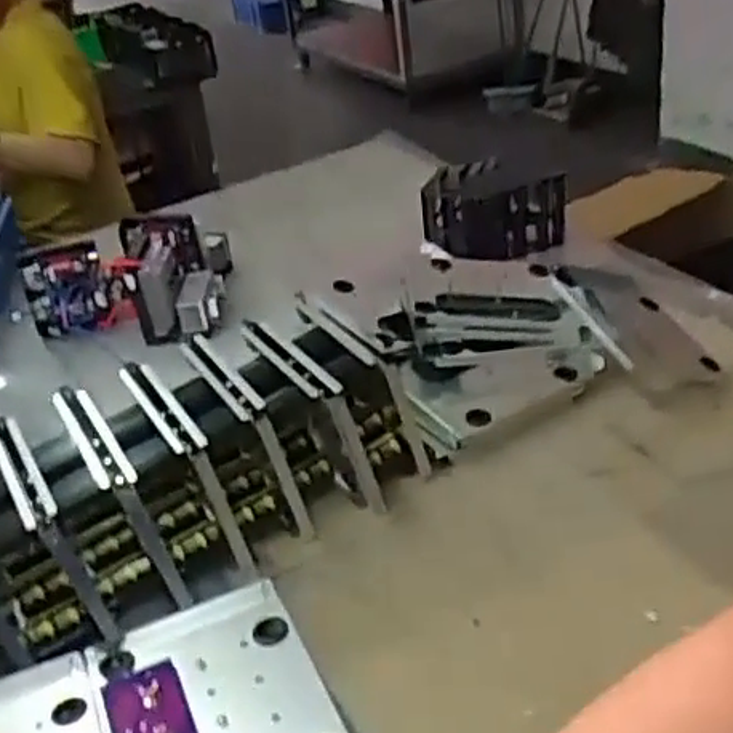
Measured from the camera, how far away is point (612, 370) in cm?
106.4

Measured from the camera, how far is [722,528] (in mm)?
913

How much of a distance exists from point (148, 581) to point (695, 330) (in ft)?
2.225

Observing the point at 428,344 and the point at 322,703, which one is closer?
the point at 322,703

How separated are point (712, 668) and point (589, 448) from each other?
62.0 cm

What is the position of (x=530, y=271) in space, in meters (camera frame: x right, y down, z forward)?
(0.194, -0.111, 1.150)

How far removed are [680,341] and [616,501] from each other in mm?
243

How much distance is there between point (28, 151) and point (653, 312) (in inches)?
44.39

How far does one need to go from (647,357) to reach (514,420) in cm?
18.2

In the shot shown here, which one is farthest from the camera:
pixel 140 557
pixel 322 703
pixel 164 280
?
pixel 164 280

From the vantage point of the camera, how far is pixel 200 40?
8.313 feet

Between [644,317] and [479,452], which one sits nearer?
[479,452]

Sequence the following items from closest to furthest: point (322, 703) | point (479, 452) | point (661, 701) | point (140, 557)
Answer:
point (661, 701) → point (322, 703) → point (140, 557) → point (479, 452)

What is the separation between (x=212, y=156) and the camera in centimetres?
290.0

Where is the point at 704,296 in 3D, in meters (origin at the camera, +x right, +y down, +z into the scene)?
(0.428, -0.087, 1.226)

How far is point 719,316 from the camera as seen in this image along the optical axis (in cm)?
116.0

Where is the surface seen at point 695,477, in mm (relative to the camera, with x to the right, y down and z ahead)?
(326, 111, 952)

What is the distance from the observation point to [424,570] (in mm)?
914

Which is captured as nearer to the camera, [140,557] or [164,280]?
[140,557]

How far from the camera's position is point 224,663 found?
2.246 feet

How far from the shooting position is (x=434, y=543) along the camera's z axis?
0.926 meters

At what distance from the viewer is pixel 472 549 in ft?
3.026
